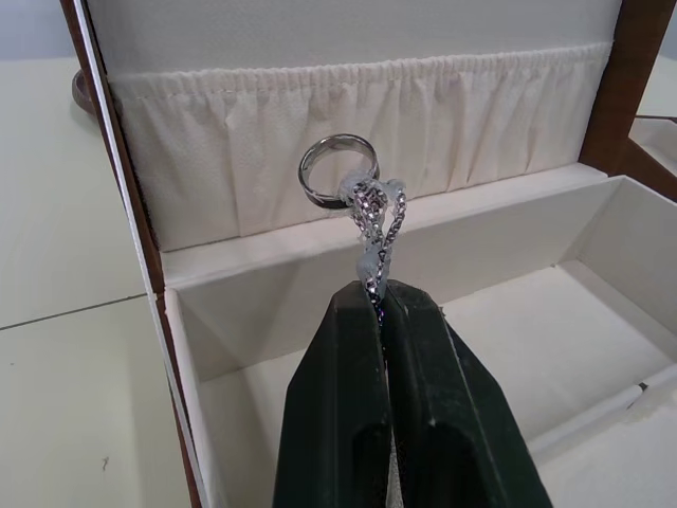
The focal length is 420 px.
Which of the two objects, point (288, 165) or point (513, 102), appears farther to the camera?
point (513, 102)

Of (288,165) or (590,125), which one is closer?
(288,165)

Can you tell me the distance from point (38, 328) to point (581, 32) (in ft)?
0.963

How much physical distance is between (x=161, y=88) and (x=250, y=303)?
76mm

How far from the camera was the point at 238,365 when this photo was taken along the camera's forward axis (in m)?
0.166

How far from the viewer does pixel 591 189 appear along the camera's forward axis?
209 millimetres

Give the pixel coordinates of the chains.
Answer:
[372, 228]

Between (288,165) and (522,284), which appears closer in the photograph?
(288,165)

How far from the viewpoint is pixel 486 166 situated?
0.204 metres

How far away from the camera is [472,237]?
0.189m

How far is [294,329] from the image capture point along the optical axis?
6.61 inches

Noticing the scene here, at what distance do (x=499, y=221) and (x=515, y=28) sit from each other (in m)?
0.085

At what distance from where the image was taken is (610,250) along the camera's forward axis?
0.220 meters

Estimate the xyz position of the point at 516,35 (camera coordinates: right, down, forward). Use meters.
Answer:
(0.078, -0.095, 0.182)

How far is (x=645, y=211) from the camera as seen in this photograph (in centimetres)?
20.4

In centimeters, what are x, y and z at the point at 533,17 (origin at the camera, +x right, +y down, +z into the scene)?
(8.6, -10.3, 18.2)

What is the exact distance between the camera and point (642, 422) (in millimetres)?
166
